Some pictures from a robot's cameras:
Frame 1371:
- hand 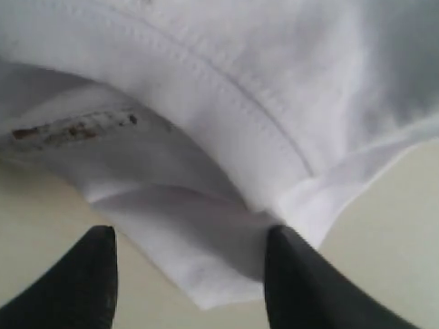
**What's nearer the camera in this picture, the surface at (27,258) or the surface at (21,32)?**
surface at (21,32)

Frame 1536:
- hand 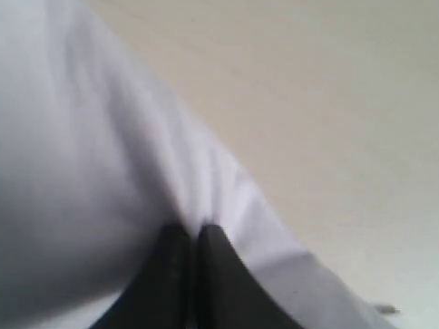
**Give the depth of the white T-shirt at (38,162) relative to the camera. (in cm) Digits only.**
12.0

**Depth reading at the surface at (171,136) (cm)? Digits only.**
12.5

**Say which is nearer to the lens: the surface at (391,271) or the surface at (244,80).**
surface at (244,80)

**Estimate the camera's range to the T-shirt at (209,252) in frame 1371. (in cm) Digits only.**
14.5

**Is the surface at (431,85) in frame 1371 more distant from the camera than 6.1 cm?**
yes

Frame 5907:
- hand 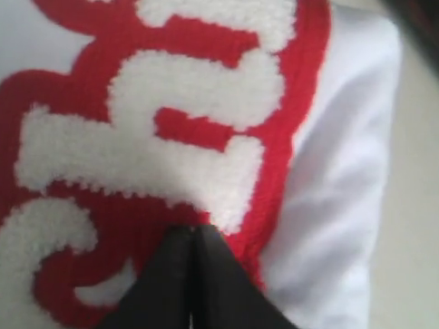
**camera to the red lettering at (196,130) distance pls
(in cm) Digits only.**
12.0

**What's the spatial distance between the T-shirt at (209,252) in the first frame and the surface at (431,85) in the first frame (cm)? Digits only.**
8.0

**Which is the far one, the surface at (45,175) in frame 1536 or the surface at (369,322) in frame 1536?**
surface at (369,322) in frame 1536

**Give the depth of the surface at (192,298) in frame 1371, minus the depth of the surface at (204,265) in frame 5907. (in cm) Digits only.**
6.0

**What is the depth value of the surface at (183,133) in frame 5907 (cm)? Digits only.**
11.9

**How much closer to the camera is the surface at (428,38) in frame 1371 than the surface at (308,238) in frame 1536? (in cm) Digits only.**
2.8

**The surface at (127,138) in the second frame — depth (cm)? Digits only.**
12.3

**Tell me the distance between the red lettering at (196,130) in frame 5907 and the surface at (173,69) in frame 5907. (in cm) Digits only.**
1.8

